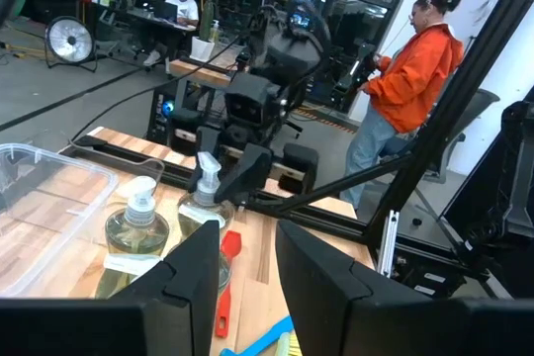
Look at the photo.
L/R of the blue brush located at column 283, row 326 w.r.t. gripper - right
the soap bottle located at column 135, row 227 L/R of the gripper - left
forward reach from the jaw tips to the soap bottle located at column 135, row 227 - 6.7 inches
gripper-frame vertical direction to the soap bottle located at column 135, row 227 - down
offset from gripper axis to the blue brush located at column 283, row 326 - right 3.3 inches and down 12.7 inches
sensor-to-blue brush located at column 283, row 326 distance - 19.3 inches
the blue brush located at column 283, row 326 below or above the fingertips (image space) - below
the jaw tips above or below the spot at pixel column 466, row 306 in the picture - above
